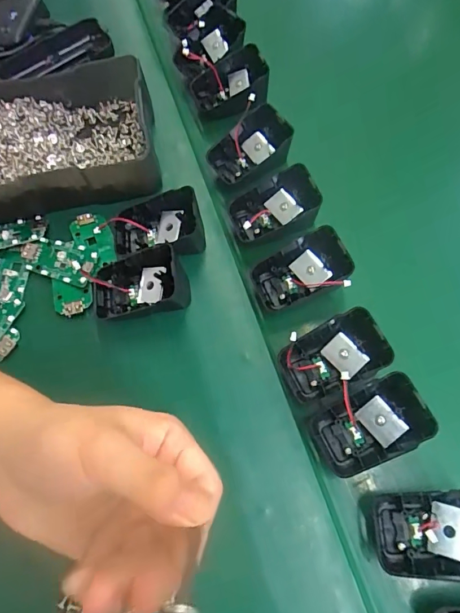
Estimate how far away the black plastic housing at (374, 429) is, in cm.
27.7
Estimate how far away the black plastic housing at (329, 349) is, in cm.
29.6
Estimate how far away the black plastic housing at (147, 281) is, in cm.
31.3
